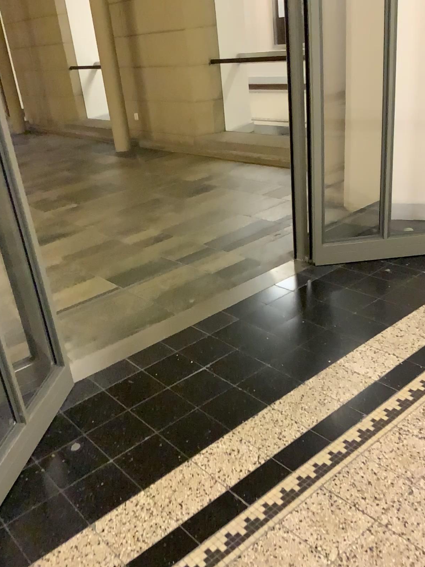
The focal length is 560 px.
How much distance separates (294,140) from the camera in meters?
3.15

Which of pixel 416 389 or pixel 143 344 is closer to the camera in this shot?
pixel 416 389

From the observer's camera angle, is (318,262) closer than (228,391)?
No

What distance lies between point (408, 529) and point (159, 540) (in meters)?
0.72

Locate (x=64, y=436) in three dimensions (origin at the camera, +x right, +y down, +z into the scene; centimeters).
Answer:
(-57, 59, 214)

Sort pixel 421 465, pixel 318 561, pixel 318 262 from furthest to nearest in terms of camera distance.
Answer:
pixel 318 262
pixel 421 465
pixel 318 561

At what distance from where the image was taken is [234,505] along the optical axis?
1.77 meters

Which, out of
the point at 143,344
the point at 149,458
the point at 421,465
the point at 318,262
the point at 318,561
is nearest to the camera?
the point at 318,561

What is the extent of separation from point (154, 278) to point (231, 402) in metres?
1.35

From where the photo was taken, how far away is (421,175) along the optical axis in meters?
3.75

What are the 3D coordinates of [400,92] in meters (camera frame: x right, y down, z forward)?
(1.18, -1.19, 3.58)

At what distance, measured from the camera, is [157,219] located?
4.49 m

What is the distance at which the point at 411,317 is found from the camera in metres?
2.67

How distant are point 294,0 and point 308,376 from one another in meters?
1.87

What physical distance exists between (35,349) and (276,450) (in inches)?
40.8

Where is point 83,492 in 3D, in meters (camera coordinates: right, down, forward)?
(-0.44, 0.70, 1.88)

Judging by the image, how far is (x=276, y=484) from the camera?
183 centimetres

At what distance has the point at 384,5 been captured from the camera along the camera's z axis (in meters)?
2.76

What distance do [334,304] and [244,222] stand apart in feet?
4.96

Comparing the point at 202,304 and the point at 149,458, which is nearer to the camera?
the point at 149,458

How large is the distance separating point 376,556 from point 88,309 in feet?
6.65

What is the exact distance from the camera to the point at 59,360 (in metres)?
2.42

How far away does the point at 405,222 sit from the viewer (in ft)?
12.0
